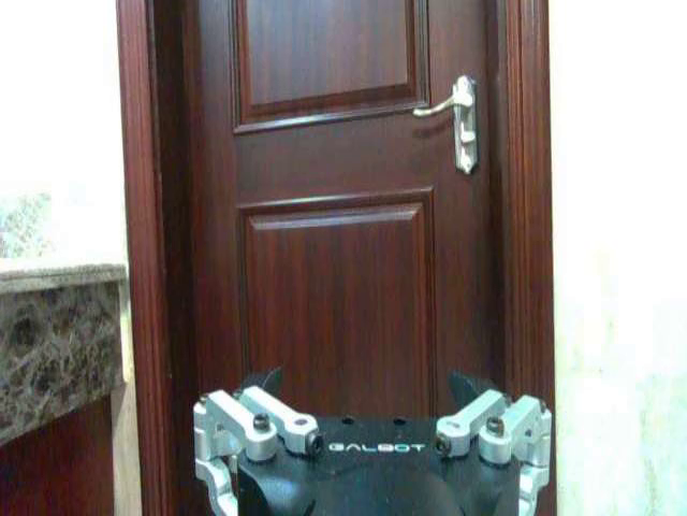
What distance separates the surface at (348, 130) from the camera, in inches? Roughly is fine.
Answer:
~30 in
What distance separates the surface at (594, 275) from the camera, in inches? Roughly is fine.
Answer:
~23 in
What distance separates the surface at (360, 115) from the camera, in inches? Roughly is fine.
Answer:
~30 in
What distance separates the surface at (536, 34) from the camera, in inches? Roughly is fine.
Answer:
~23 in
What distance separates the surface at (395, 288) from the camera, in inches? Roughly is fine.
Answer:
~30 in
What distance separates the surface at (503, 446) from the camera, in inches? Roughly is fine.
Answer:
~5 in
What's the depth of the surface at (62, 312) in this frame, in inches? Roughly is fine.
Answer:
~24 in
